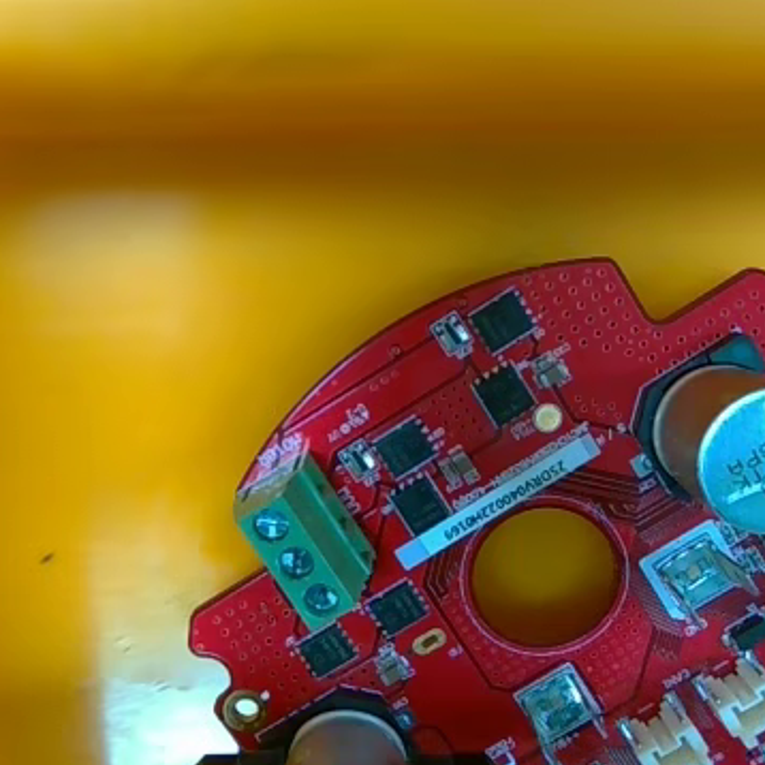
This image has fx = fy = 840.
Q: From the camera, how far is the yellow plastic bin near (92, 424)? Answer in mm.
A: Close to 109 mm.
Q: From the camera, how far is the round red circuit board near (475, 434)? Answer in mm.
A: Close to 110 mm.
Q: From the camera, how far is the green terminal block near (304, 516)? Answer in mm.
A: Close to 104 mm.
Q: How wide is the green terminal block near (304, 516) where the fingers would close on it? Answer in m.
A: roughly 0.013 m
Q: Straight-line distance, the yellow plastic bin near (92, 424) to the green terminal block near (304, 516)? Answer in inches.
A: roughly 1.2 in
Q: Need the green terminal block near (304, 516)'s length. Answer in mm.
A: 21 mm.
